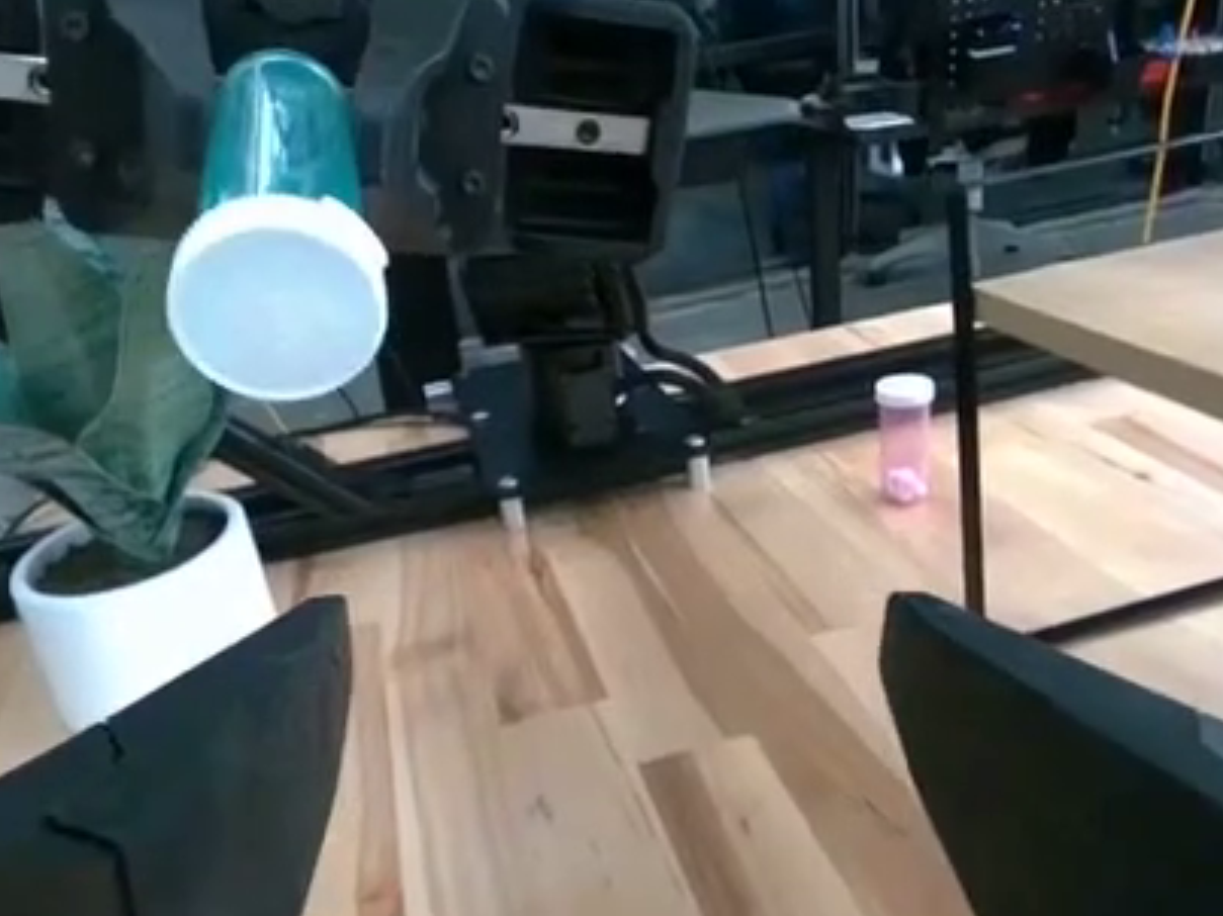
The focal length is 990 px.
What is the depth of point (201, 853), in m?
0.07
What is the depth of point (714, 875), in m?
0.30
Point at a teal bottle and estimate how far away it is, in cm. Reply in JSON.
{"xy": [286, 119], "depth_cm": 13.7}
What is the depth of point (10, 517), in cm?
54.0
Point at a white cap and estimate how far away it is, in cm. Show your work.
Position in the image: (280, 310)
Edges: (168, 298), (383, 298)
Size in the image = 383 - 168 = 215 px
True size ~ 2.6 cm
Distance from the camera = focal length * true size / size in the image = 990 * 2.6 / 215 = 12.0 cm
